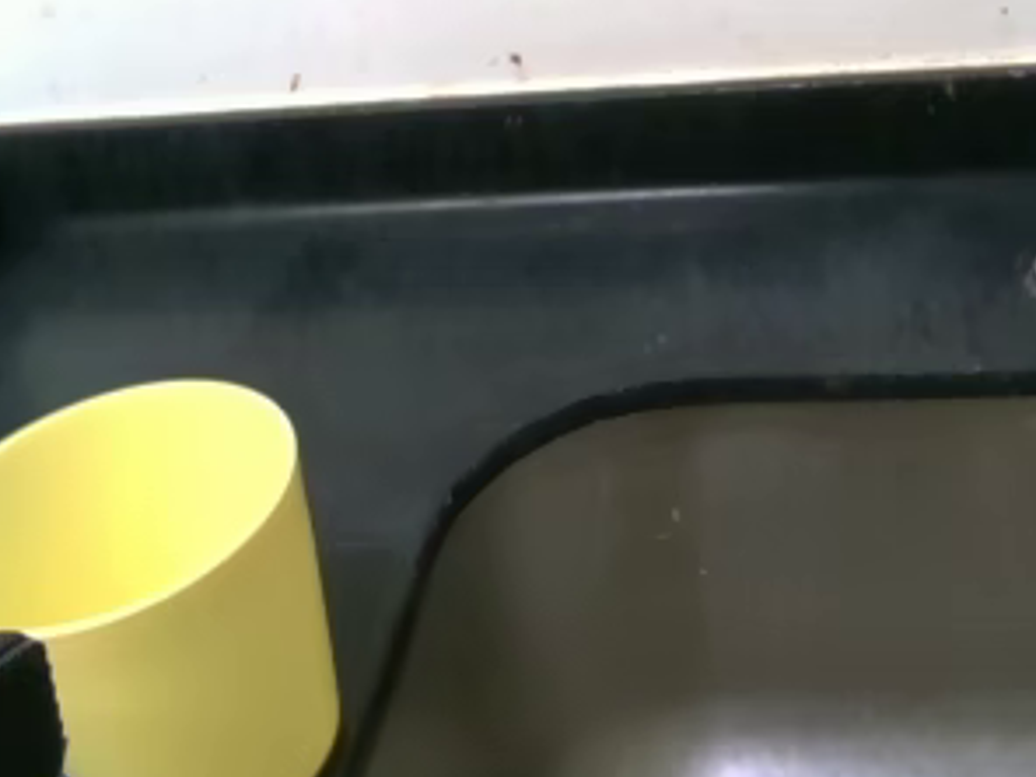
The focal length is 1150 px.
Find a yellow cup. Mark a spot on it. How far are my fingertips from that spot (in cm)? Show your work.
Where the fingertips would meet: pixel (623, 665), depth ≈ 9.8 cm
Yellow cup: pixel (113, 540), depth ≈ 26.1 cm
Forward = object depth - fingertip depth = 26.1 - 9.8 = 16.3 cm
Right of the fingertips ≈ -11.6 cm
Down from the fingertips ≈ 2.0 cm
Straight-line distance = √(forward² + right² + down²) = √(16.3² + (-11.6)² + 2.0²) = 20.1 cm
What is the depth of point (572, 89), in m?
0.475
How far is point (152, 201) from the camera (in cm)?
50.3
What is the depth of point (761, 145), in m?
0.467
